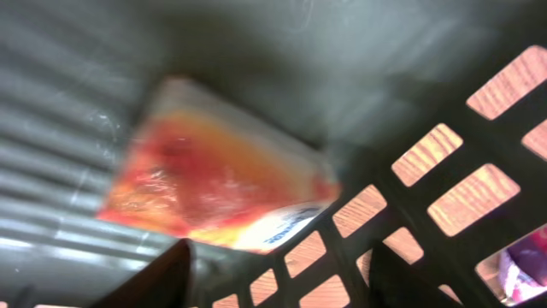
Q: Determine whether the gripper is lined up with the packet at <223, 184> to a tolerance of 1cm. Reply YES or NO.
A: NO.
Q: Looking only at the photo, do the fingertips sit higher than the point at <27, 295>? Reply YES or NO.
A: YES.
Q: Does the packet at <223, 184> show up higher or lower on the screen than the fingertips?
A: Higher.
